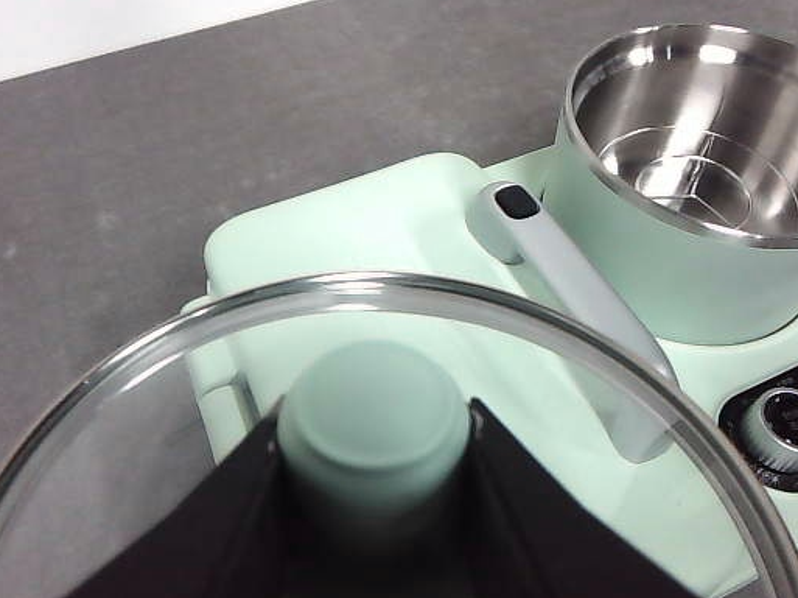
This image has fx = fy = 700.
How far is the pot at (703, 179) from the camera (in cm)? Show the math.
Actual size ~ 17.0 cm
Edge pixels: (703, 25), (703, 343)
Size in pixels = 343 - 25 = 318 px
Depth = focal length * actual size / size in pixels = 700 * 17.0 / 318 = 37.4 cm
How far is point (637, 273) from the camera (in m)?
0.339
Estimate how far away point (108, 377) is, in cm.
16.2
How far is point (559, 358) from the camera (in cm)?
17.2
